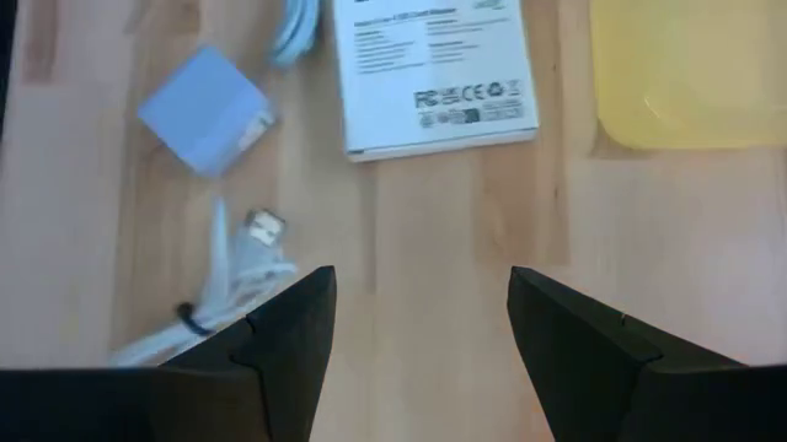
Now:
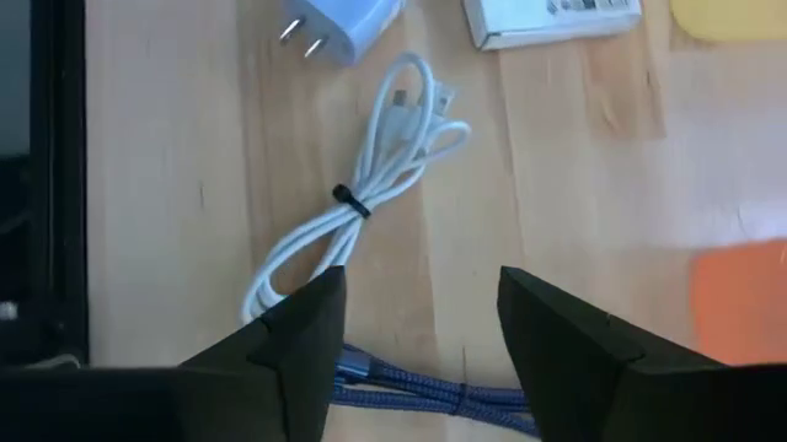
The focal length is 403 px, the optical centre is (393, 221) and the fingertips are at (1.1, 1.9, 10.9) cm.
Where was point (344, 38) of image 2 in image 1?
[188, 164]
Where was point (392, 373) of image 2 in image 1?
out of view
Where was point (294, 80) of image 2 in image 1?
[166, 192]
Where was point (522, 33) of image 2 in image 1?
[387, 150]
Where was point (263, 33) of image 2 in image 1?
[144, 146]
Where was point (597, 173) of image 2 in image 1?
[475, 300]
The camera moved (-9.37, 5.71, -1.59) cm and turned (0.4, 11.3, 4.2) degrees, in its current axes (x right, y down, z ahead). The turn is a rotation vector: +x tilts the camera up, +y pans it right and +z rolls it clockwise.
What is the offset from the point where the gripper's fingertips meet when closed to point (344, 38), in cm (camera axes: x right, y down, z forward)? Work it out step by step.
Same point in image 1: (188, 164)
Lens distortion: small
Without the rotation = (188, 164) rotated by (-0.4, -11.3, -4.2) degrees = (71, 180)
Parallax in x = 71 - 344 = -273 px
Pixels from centre = 71 - 393 = -322 px
Depth = (focal length * move right - pixels from centre * move ahead) / parallax = (403 * (-9.37) - (-322) * (-1.59)) / (-273) = (-3776.11 - 511.98) / (-273) = -4288.09 / (-273) = 15.7 cm
Right of the camera = (x - centre x) * depth / focal length = (344 - 393) * 15.7 / 403 = -1.9 cm
Down from the camera = (y - centre y) * depth / focal length = (38 - 221) * 15.7 / 403 = -7.1 cm
Offset = (right, down, depth) - fingertips = (-1.9, -7.1, 15.7) - (1.1, 1.9, 10.9) = (-3.0, -9.0, 4.8) cm
Between the fingers? no
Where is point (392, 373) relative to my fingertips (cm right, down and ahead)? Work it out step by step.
Same point in image 1: out of view, so can't triangulate
Estimated depth ~ 15.1 cm
Right of the camera = (x - centre x) * depth / focal length = (392 - 393) * 15.1 / 403 = 0.0 cm
Down from the camera = (y - centre y) * depth / focal length = (373 - 221) * 15.1 / 403 = 5.7 cm
Offset = (right, down, depth) - fingertips = (0.0, 5.7, 15.1) - (1.1, 1.9, 10.9) = (-1.1, 3.8, 4.2) cm
Between the fingers? no
